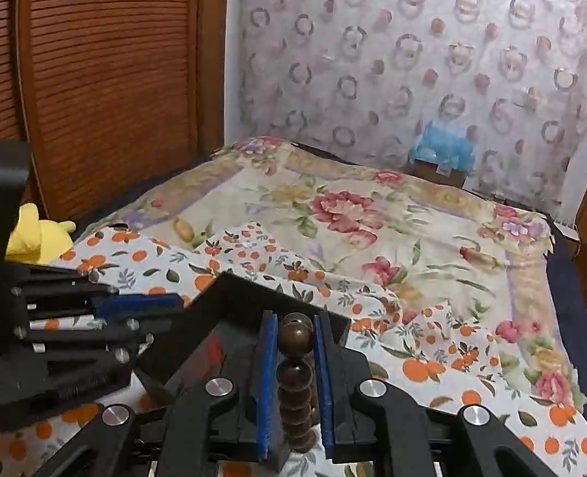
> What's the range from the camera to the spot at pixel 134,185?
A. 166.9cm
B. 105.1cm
B
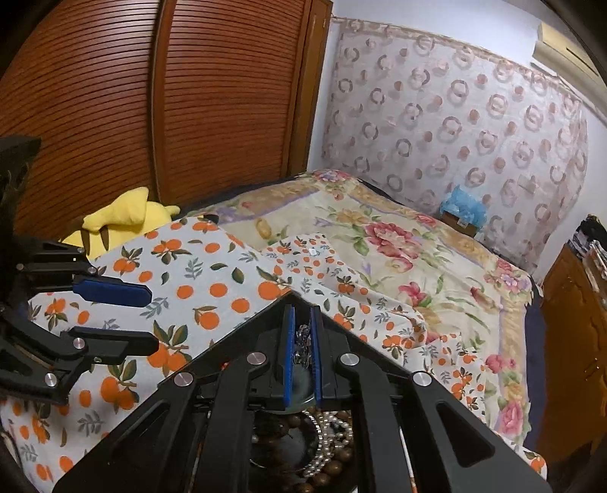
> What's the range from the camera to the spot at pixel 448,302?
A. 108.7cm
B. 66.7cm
B
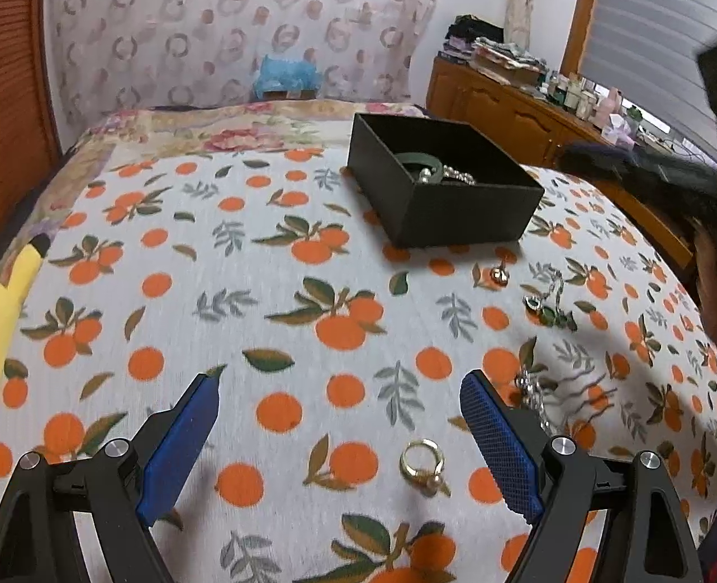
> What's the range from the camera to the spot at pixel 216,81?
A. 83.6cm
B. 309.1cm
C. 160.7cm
C
